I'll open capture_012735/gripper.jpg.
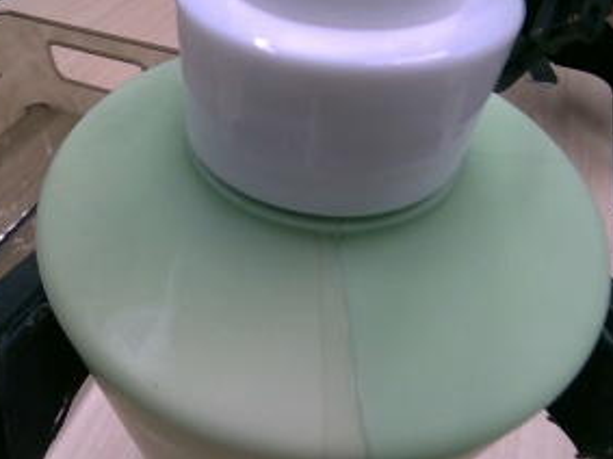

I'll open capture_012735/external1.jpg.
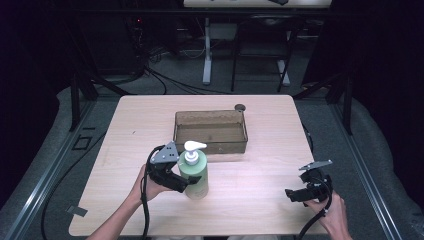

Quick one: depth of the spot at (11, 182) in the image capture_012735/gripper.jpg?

roughly 11.9 inches

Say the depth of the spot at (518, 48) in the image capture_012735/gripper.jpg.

roughly 13.2 inches

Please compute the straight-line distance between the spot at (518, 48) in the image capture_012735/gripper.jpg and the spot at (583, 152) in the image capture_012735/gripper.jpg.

roughly 4.1 inches

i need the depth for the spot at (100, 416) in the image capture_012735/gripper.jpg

roughly 8.4 inches

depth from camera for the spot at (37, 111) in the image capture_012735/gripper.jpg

roughly 13.9 inches

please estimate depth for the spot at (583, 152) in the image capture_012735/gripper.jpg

roughly 15.1 inches

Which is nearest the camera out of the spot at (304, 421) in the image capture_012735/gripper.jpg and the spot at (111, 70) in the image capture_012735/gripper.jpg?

the spot at (304, 421) in the image capture_012735/gripper.jpg

